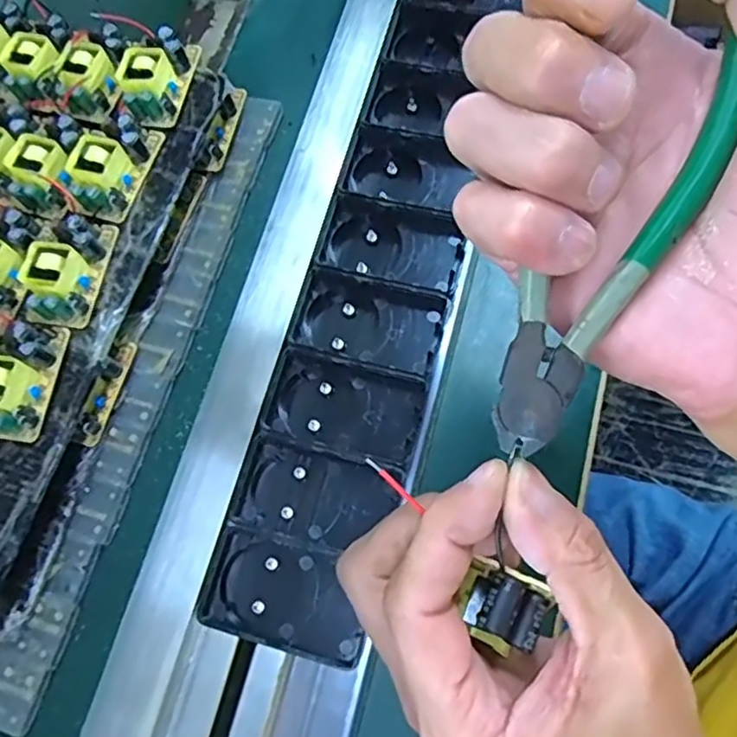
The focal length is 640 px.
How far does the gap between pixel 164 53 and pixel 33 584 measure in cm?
31.2

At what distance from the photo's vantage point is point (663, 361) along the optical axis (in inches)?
7.05

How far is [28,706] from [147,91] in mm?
342

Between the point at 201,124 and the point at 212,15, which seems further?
the point at 212,15

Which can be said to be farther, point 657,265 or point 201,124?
point 201,124

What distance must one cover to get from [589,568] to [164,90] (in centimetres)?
35.4

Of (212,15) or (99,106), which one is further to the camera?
(212,15)

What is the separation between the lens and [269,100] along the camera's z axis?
43.3 cm

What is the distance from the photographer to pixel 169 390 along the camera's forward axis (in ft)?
1.255

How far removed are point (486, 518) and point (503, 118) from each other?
0.109 metres

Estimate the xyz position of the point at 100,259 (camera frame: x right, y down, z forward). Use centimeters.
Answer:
(-15.0, -6.1, 36.0)

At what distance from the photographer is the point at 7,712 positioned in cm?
32.8

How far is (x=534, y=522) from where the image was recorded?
0.183 m

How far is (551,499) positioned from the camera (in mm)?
185

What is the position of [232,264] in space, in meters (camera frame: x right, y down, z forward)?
(-0.086, -0.066, 0.405)

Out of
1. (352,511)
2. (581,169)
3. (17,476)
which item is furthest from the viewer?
(17,476)

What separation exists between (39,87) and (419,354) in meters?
0.296

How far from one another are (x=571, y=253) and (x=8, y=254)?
0.314 m

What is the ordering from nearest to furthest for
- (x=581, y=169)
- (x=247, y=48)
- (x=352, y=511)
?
(x=581, y=169), (x=352, y=511), (x=247, y=48)

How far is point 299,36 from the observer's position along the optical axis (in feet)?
1.504

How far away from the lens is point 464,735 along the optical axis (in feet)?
0.576

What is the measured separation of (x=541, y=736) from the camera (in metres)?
0.177

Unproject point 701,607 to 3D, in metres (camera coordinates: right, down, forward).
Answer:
(0.218, 0.157, 0.421)
